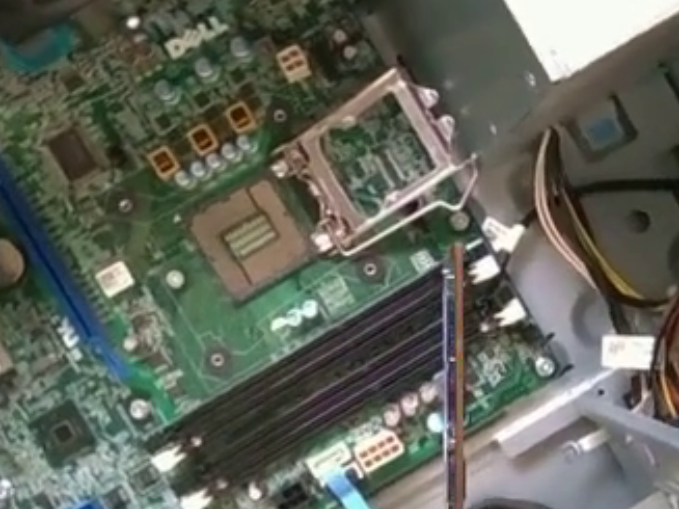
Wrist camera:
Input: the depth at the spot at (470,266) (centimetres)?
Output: 33.6 centimetres
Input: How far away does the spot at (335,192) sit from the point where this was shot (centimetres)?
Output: 34.4 centimetres
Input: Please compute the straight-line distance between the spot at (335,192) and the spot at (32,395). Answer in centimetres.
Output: 15.3 centimetres
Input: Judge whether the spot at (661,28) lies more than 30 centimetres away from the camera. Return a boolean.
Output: False
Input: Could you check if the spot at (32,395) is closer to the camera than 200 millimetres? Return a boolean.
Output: False
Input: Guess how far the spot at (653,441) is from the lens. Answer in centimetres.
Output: 25.0 centimetres
